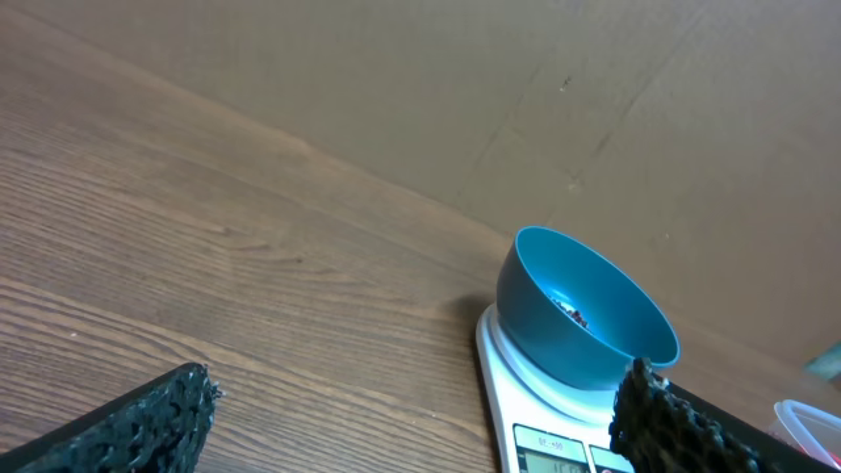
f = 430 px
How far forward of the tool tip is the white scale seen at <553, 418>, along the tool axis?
about 17.1 centimeters

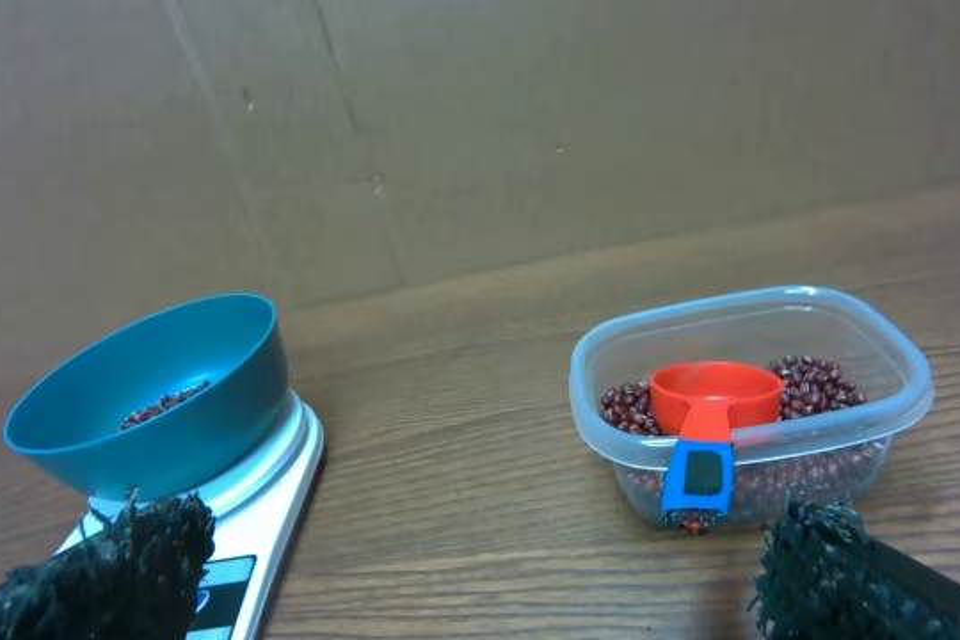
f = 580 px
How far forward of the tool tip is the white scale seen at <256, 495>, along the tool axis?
about 20.1 centimeters

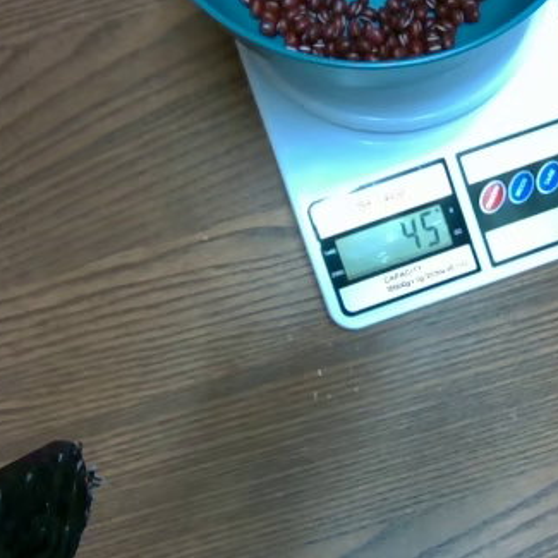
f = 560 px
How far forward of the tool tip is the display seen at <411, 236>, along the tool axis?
about 17.1 centimeters

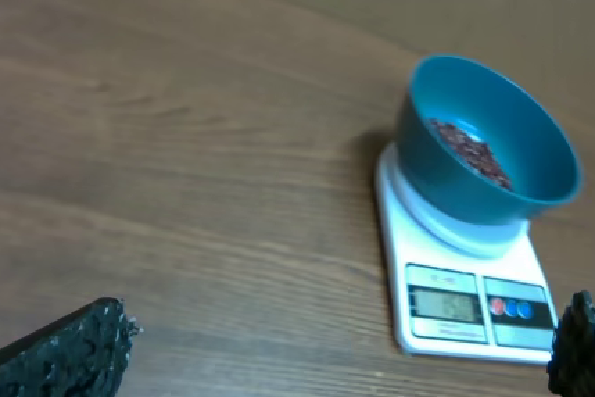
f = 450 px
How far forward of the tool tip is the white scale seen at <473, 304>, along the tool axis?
about 19.6 centimeters

